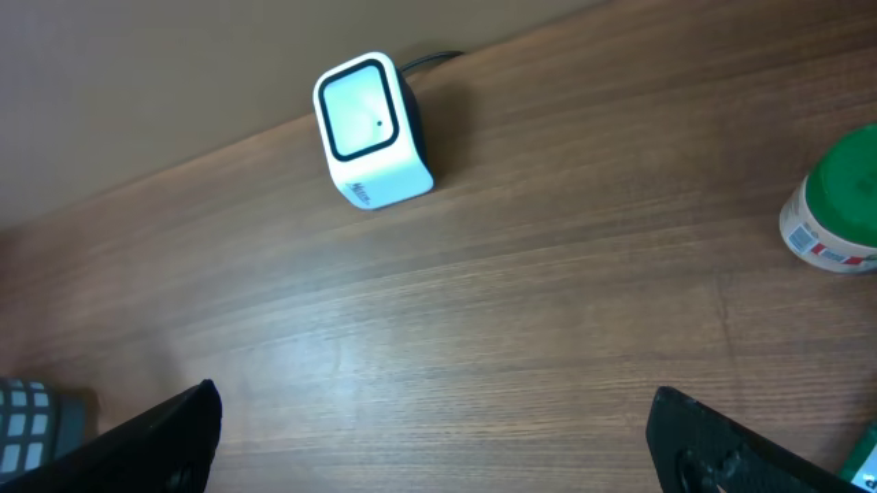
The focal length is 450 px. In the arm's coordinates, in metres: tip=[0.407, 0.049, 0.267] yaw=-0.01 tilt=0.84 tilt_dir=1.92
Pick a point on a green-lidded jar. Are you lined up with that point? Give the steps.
Green-lidded jar: at (829, 211)
Where the gripper would land if lowered vertically: (569, 405)
Offset right in the image ≈ 0.157 m
Offset up in the image ≈ 0.103 m
Image right, in the arm's axes = (cos(yaw), sin(yaw)) = (cos(-0.01), sin(-0.01)) = (1.000, -0.010)
Image up, in the arm's axes = (-sin(yaw), cos(yaw)) = (0.010, 1.000)
Move = offset right * image right + offset up * image up = 0.157 * (1.000, -0.010) + 0.103 * (0.010, 1.000) = (0.158, 0.101) m
Target = tip + move = (0.407, 0.049) + (0.158, 0.101) = (0.565, 0.150) m
Length of the move = sqrt(0.158^2 + 0.101^2) = 0.188 m
Lined up (within 0.02 m)? 0.188 >= 0.02, so no
